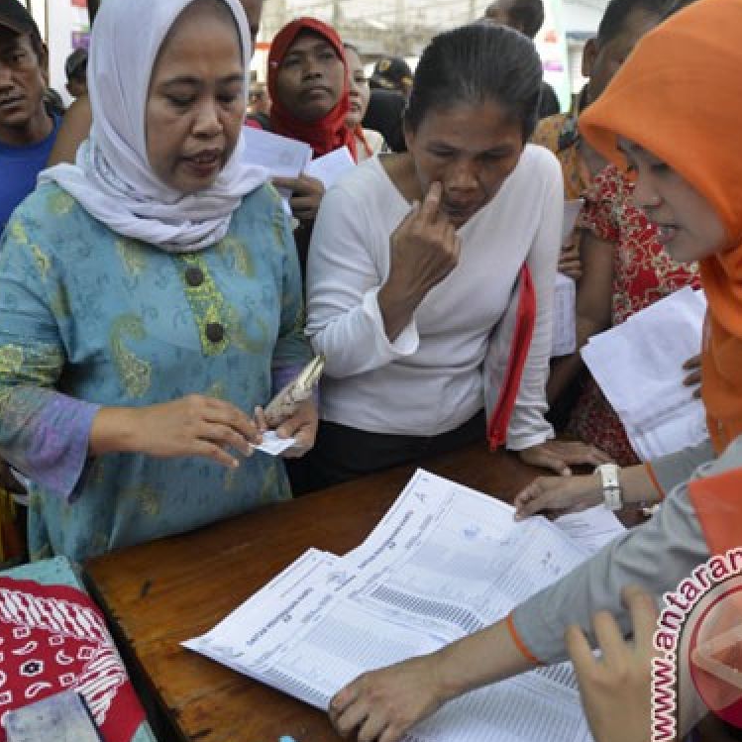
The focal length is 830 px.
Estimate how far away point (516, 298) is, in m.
1.581
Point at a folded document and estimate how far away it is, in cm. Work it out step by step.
Pixel: (653, 373)
Opposite edges: (651, 459), (654, 303)
Size in pixels = √((654 − 651)² + (459 − 303)²) = 156 px
Real size ≈ 27.9 cm
Distance = focal length × real size ÷ size in pixels = 830 × 27.9 ÷ 156 = 148.4 cm
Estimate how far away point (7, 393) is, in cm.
120.3
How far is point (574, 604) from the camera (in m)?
0.978
